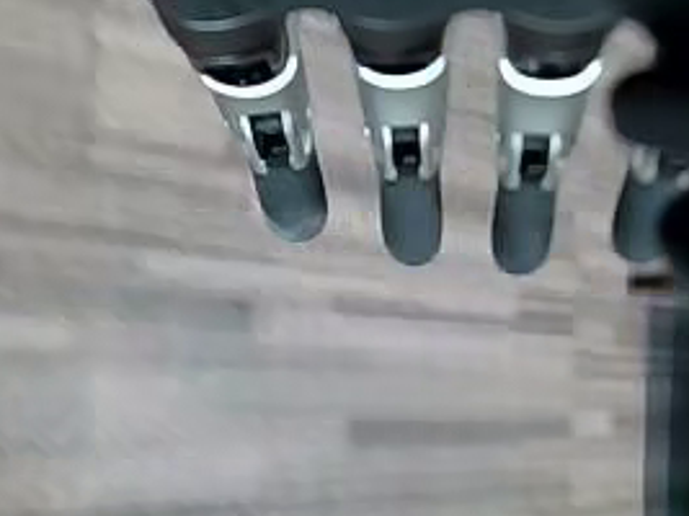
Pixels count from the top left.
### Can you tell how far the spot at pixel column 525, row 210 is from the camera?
0.155m

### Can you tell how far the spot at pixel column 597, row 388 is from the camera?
0.869m

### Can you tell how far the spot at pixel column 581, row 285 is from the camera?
0.868m

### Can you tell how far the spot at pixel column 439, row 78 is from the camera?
0.147m

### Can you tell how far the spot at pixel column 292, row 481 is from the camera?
0.681m

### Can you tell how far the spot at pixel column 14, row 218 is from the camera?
0.609m

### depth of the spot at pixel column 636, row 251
0.129m

